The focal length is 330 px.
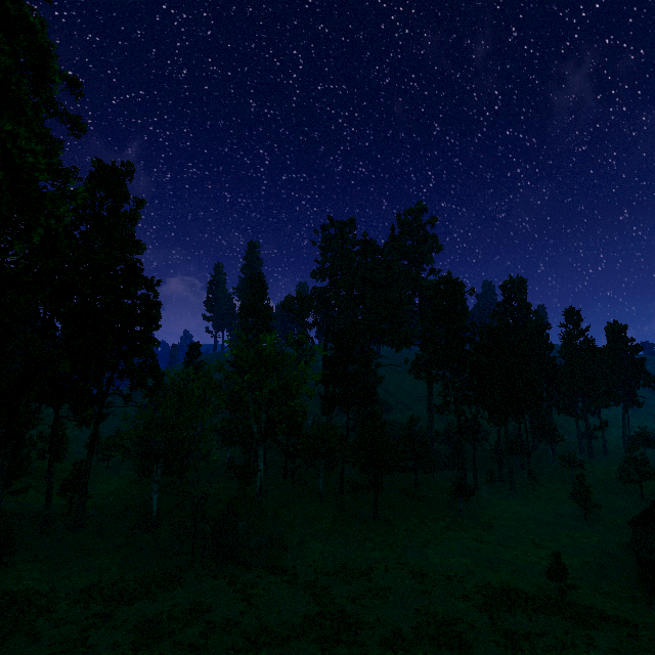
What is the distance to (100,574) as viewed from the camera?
28906mm

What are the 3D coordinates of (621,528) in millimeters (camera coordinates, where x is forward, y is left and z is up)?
(43250, -38857, -26558)

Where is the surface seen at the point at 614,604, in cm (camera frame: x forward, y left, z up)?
(2688, -2356, -2272)

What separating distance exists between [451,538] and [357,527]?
1128 cm

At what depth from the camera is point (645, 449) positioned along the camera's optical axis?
218 feet

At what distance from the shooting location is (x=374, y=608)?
1009 inches

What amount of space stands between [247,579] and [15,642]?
14.9 m

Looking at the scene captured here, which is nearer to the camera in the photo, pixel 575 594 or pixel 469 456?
pixel 575 594

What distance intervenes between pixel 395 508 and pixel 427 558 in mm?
11559

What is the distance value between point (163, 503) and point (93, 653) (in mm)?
25276

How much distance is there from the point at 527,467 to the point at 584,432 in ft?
52.4

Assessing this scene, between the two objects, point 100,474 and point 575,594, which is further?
point 100,474

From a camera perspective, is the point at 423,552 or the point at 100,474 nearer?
the point at 423,552

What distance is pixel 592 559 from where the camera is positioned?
1350 inches

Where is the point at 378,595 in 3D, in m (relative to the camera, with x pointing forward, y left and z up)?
(27.61, -4.27, -22.56)

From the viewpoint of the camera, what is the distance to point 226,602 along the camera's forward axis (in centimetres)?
2486

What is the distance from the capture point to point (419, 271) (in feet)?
238

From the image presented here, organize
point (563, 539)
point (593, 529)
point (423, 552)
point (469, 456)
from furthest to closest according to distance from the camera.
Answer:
point (469, 456), point (593, 529), point (563, 539), point (423, 552)

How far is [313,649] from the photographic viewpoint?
2061cm

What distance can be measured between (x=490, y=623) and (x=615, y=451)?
74.5 meters

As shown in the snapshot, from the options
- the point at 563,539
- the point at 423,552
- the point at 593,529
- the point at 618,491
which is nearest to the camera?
the point at 423,552

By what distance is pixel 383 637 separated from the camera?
22.3 meters

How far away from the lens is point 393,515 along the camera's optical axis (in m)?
43.5
